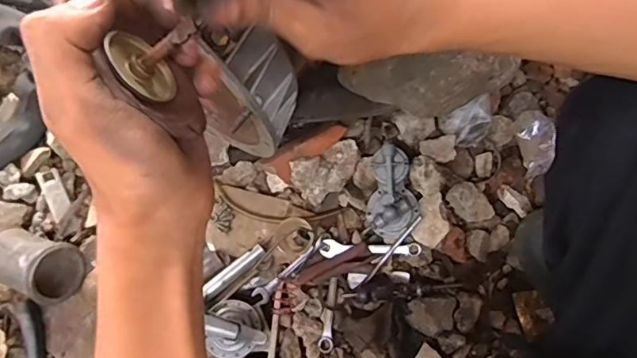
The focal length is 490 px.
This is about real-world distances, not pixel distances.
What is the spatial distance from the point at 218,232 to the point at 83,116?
55.5 cm

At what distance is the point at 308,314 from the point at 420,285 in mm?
163

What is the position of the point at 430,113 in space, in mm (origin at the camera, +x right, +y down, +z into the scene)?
(138, -80, 600)

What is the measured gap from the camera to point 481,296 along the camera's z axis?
0.68 metres

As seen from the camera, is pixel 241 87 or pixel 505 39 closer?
pixel 505 39

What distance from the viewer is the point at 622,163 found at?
30.6 centimetres

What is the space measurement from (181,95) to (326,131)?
0.47 meters

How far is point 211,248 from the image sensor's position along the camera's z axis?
2.396ft

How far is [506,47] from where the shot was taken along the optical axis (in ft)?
0.92

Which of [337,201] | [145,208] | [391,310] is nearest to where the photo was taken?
[145,208]

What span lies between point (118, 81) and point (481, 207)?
22.40 inches

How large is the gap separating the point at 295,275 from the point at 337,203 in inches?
4.84

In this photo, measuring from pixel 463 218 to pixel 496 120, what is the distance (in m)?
0.16

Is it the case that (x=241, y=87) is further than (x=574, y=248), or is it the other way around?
(x=241, y=87)

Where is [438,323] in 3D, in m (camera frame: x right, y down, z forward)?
(0.165, 0.199, 0.661)

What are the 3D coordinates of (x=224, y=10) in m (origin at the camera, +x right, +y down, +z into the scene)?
(-0.040, -0.072, 0.219)

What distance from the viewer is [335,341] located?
692mm

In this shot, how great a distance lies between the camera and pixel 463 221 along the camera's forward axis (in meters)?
0.70

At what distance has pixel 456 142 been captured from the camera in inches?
28.29

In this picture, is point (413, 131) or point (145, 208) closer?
point (145, 208)

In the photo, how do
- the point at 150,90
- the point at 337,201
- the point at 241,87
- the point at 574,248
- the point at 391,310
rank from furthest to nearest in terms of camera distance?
the point at 337,201 > the point at 391,310 > the point at 241,87 > the point at 574,248 > the point at 150,90

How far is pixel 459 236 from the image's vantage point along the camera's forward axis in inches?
27.11

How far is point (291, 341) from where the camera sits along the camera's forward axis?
68.6 cm
